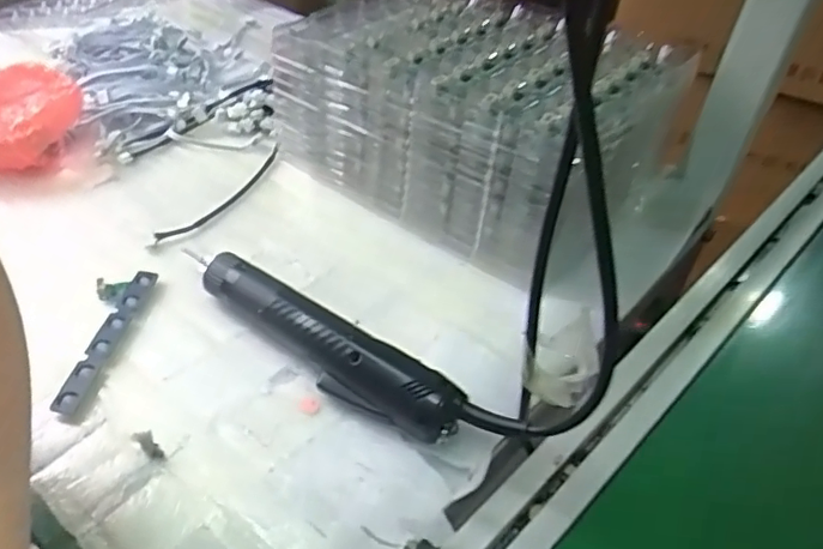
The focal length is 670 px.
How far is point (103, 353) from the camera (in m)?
0.446
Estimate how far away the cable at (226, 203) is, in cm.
56.9
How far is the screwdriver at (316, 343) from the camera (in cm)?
43.5
